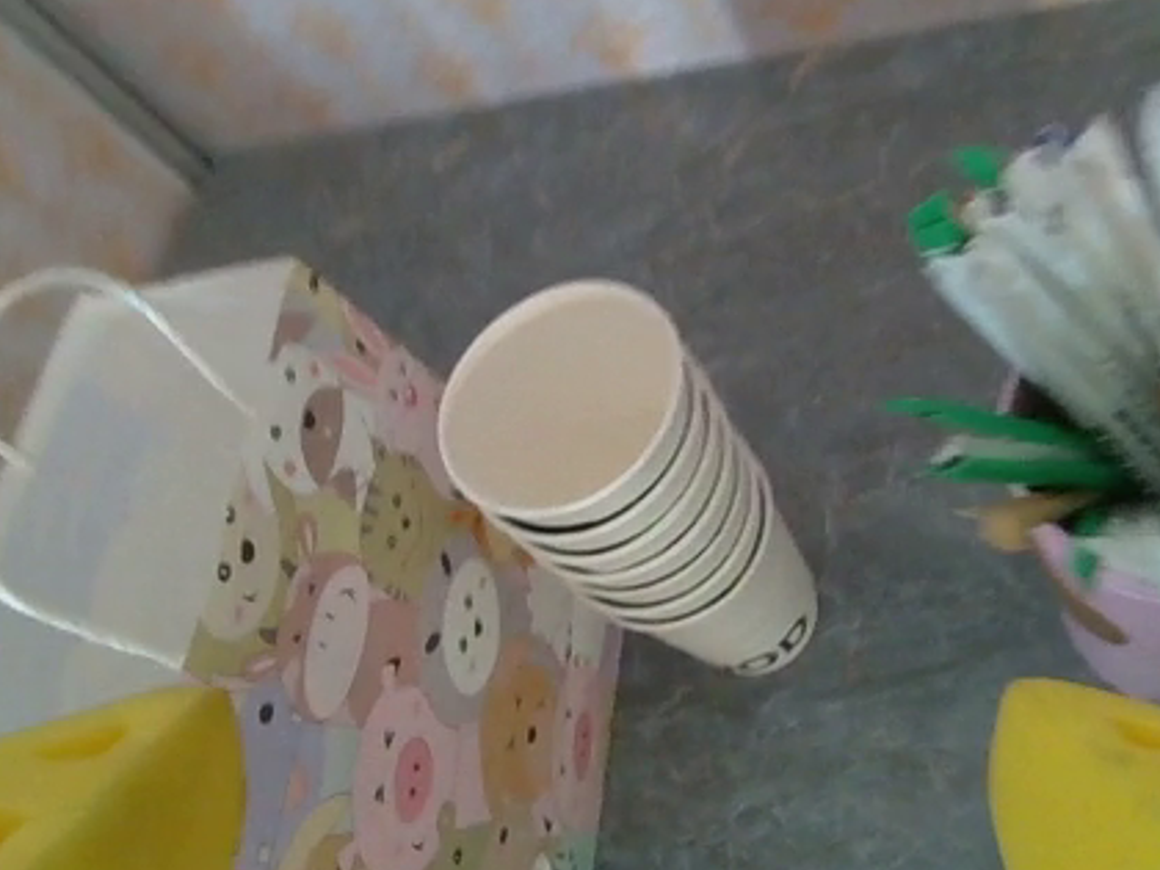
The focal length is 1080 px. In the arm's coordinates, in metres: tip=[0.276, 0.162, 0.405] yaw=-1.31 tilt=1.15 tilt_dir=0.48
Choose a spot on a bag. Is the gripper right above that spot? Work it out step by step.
Bag: at (410, 694)
Where the gripper would land: below the picture
Offset right in the picture ≈ -0.189 m
Offset up in the picture ≈ 0.096 m
Picture right, in the arm's axes = (cos(yaw), sin(yaw)) = (cos(-1.31), sin(-1.31)) = (0.258, -0.966)
Picture up, in the arm's axes = (-sin(yaw), cos(yaw)) = (0.966, 0.258)
Move = offset right × picture right + offset up × picture up = -0.189 × (0.258, -0.966) + 0.096 × (0.966, 0.258) = (0.044, 0.207) m
Goal = tip + move = (0.276, 0.162) + (0.044, 0.207) = (0.320, 0.369) m
Length of the move = √(0.044² + 0.207²) = 0.212 m
Lined up (within 0.02 m)? 0.212 ≥ 0.02, so no
